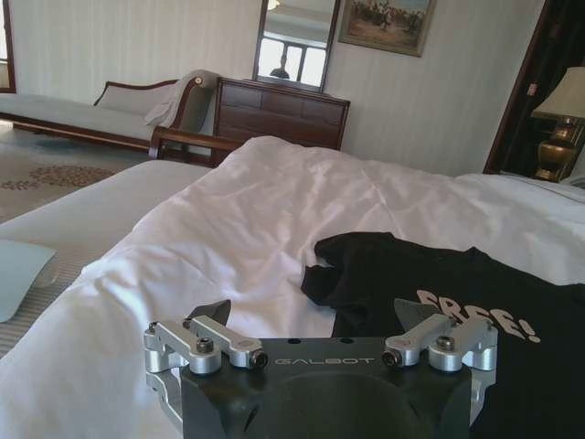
the depth at the surface at (518, 297)? Measure in cm. A rough figure will do. Tell me briefly.
=> Maybe 58cm.
I'd like the distance from the camera to the surface at (357, 326). Measure in cm. A rough figure will do. Tell me briefly.
=> About 39cm from the camera.
please estimate depth for the surface at (503, 321)
Measure in cm. A rough figure will do. Answer in a sentence.
=> It's 50cm away.
Is the surface at (220, 98) farther from the camera than the surface at (367, 264), or is it the other way around? Tell me briefly.
=> The surface at (220, 98).
230cm — is the surface at (241, 136) closer than that to the camera?
=> No
How far into the scene is the surface at (380, 100), counting from the camera? Measure in cm. A rough figure will do. Tell me briefly.
=> Somewhere near 348cm.
How far would I have to move to get from the surface at (367, 264) to the surface at (241, 136) in a straight line? Measure in cm. A rough figure will do. Answer in a sentence.
=> It comes to 284cm.
How far from the surface at (220, 98) is the surface at (503, 321)? Measure in cm. A rough figure will do. Answer in a sentence.
=> My estimate is 301cm.
